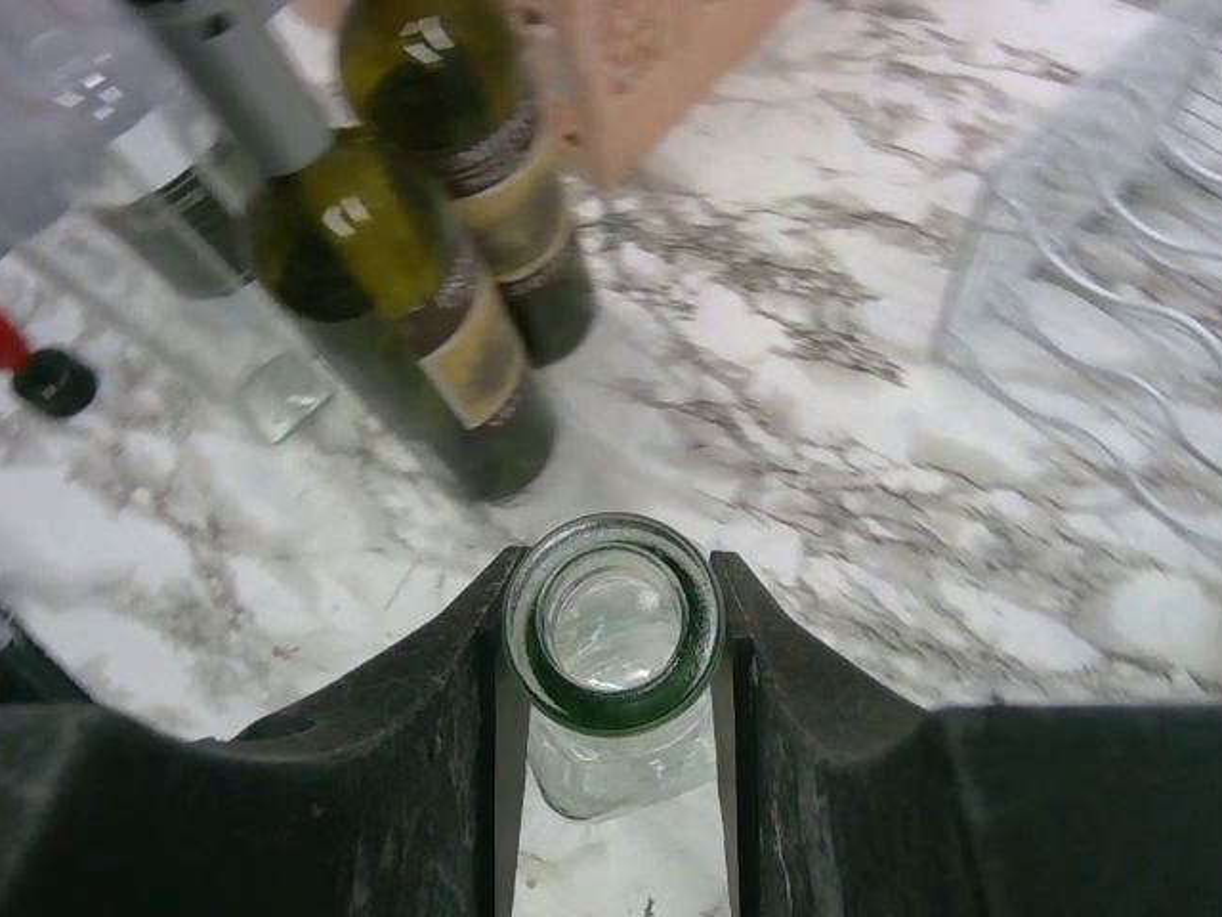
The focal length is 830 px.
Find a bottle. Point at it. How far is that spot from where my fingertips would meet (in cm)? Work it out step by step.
Where the fingertips would meet: at (628, 569), depth ≈ 14.9 cm
Bottle: at (369, 266), depth ≈ 27.2 cm
Forward = object depth - fingertip depth = 27.2 - 14.9 = 12.3 cm
Right of the fingertips ≈ -9.0 cm
Down from the fingertips ≈ -8.4 cm
Straight-line distance = √(forward² + right² + down²) = √(12.3² + (-9.0)² + (-8.4)²) = 17.4 cm
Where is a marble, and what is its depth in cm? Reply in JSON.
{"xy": [210, 562], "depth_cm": 44.7}
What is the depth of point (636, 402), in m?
0.456
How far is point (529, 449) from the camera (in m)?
0.414
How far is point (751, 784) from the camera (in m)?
0.091
